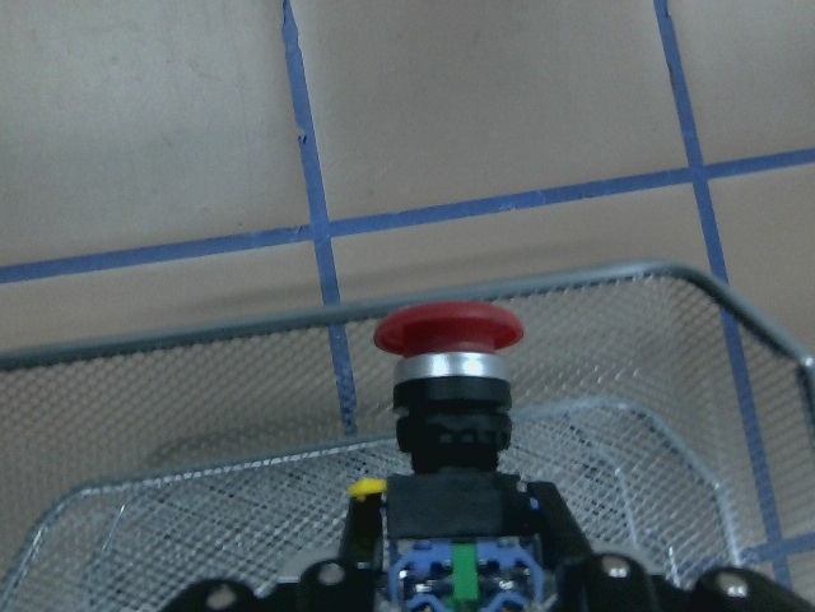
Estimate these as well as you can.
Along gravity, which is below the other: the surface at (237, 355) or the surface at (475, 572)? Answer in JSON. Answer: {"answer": "surface at (237, 355)"}
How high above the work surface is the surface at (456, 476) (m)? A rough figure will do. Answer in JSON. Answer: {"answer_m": 0.20}
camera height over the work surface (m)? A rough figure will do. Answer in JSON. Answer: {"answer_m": 0.35}
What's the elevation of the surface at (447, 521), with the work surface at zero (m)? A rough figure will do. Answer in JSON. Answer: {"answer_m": 0.21}
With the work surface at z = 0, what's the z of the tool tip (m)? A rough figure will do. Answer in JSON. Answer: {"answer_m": 0.19}
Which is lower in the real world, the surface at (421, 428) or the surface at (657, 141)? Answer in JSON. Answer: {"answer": "surface at (657, 141)"}
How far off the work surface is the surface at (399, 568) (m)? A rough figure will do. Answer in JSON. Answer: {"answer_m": 0.21}
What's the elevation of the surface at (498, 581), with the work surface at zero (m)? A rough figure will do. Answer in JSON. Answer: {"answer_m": 0.21}
